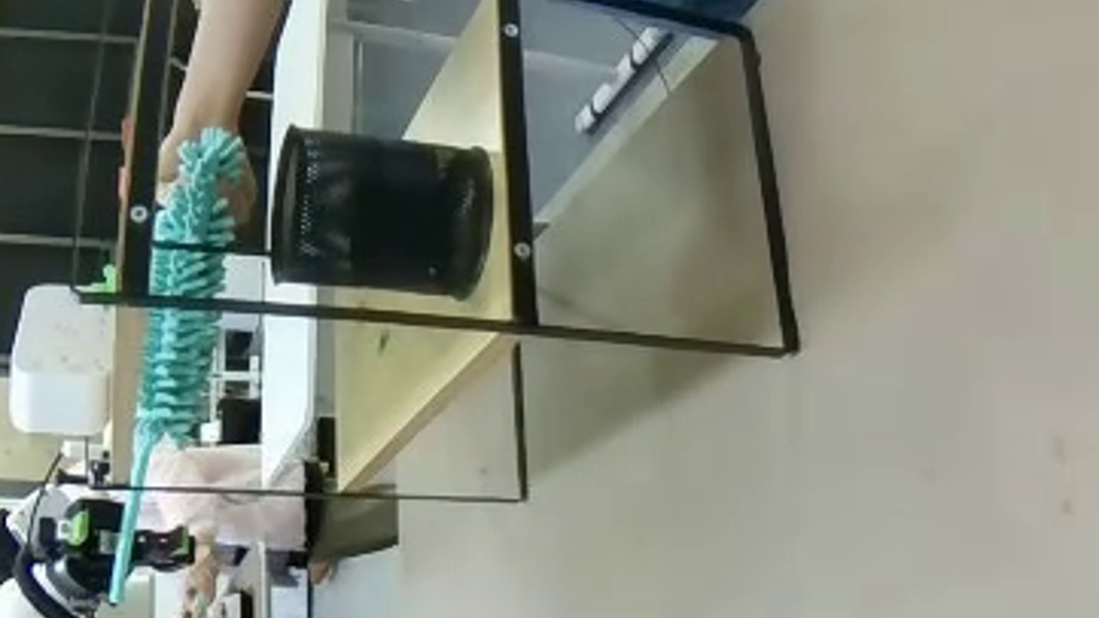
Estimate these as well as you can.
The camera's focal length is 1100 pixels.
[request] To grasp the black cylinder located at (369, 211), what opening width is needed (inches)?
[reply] 3.1 in
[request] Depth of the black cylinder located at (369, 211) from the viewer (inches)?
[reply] 21.8 in
